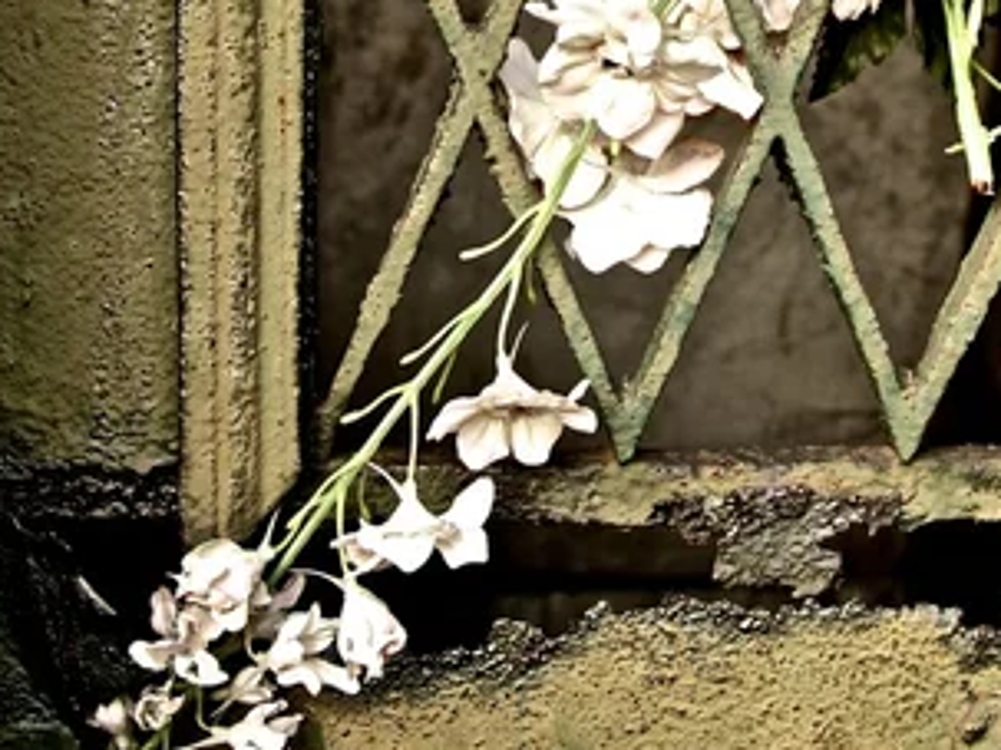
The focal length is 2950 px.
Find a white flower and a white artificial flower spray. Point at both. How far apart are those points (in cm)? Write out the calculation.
White flower: pixel (635, 57), depth ≈ 81.9 cm
White artificial flower spray: pixel (619, 213), depth ≈ 83.4 cm
Offset in the image plane ≈ 4.4 cm
Depth offset = 83.4 - 81.9 = 1.5 cm
Straight-line distance = √(offset in the image plane² + depth offset²) = √(4.4² + 1.5²) = 4.6 cm
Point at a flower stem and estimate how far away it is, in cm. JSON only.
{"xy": [427, 371], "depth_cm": 80.9}
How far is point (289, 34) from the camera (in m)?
0.808
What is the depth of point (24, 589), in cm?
81.5
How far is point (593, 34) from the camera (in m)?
0.828
